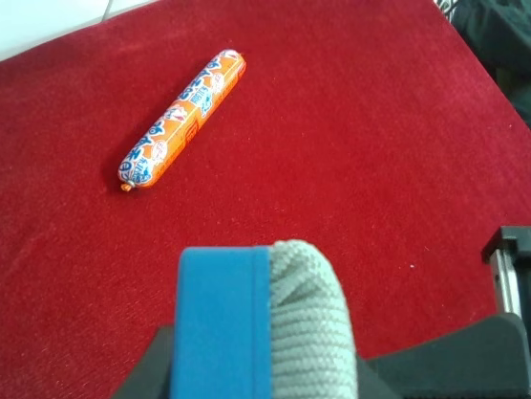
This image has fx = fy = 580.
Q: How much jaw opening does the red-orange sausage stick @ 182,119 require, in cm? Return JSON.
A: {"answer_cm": 3.0}
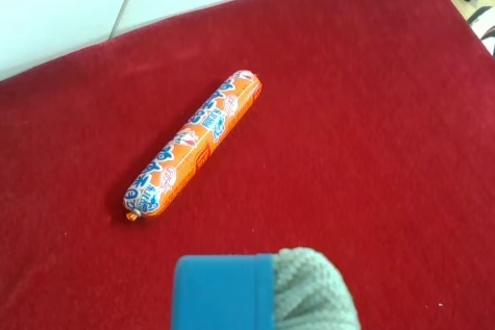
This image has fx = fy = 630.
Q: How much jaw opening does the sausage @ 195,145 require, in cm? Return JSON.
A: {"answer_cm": 2.9}
